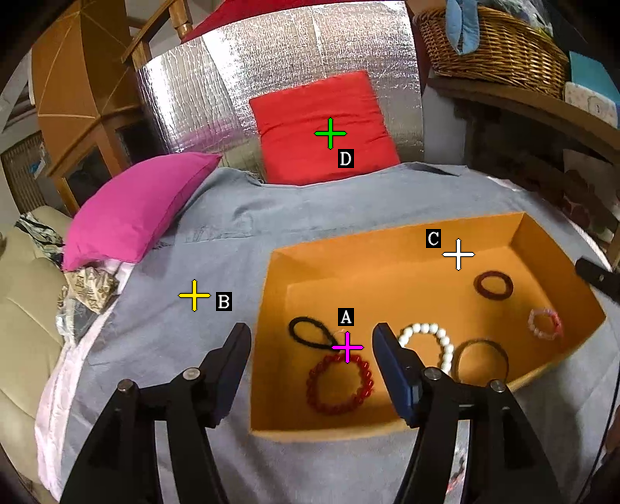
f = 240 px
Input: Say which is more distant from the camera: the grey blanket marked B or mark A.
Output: The grey blanket marked B.
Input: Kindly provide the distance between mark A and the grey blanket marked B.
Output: Roughly 25.4 cm.
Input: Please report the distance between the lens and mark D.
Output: Roughly 61.7 cm.
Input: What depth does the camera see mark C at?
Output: Roughly 28.1 cm.
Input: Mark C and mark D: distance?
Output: Roughly 52.0 cm.
